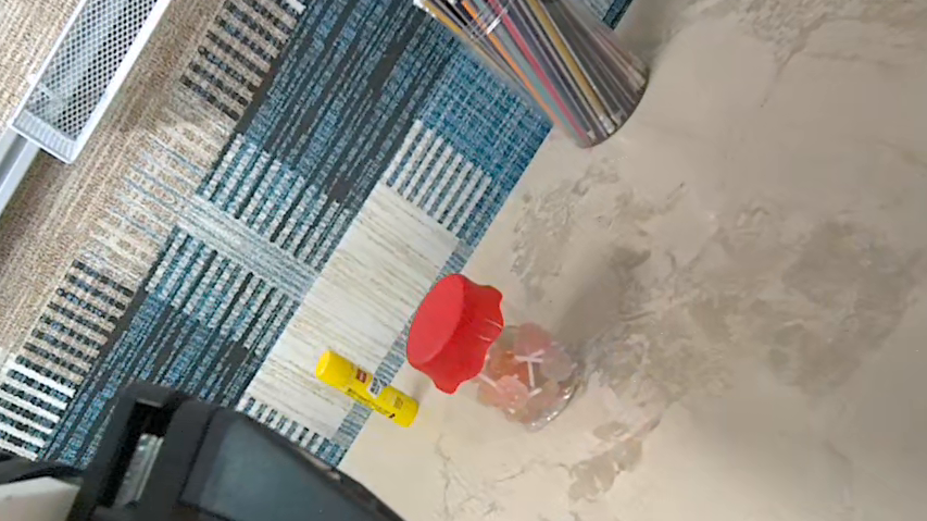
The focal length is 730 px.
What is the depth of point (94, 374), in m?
0.736
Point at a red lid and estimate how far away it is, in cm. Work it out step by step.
Position in the image: (455, 330)
Endpoints: (430, 376), (477, 285)
Span in the image = sqrt((477 - 430)**2 + (376 - 285)**2) = 102 px
Physical span ~ 6.1 cm
Depth = focal length * physical span / span in the image = 730 * 6.1 / 102 = 43.7 cm
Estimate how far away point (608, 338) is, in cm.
49.4
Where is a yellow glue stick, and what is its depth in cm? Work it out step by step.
Position in the image: (353, 380)
Endpoints: (319, 361), (415, 415)
Span in the image = sqrt((415 - 319)**2 + (415 - 361)**2) = 110 px
Physical span ~ 9.8 cm
Depth = focal length * physical span / span in the image = 730 * 9.8 / 110 = 65.0 cm
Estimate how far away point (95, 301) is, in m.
0.714
